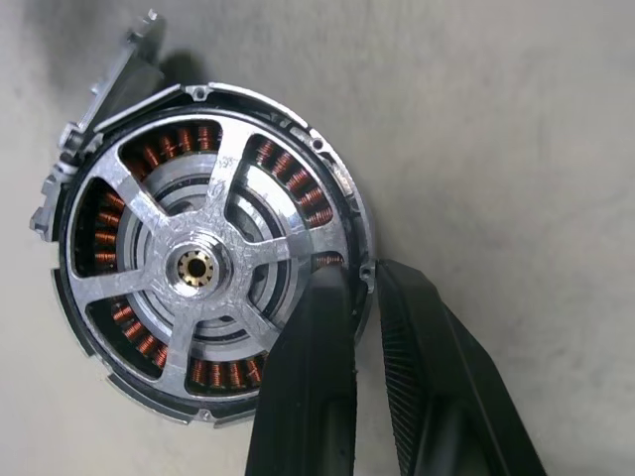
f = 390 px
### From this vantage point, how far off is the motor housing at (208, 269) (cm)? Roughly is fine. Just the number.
10

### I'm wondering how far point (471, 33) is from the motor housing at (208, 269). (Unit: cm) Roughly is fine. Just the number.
9

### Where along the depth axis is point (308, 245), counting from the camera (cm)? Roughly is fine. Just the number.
10

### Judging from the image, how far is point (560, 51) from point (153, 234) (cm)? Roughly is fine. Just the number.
11

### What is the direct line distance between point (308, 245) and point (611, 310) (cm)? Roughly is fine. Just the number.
8

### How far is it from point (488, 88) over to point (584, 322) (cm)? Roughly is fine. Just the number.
6

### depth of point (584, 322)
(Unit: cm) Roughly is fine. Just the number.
10

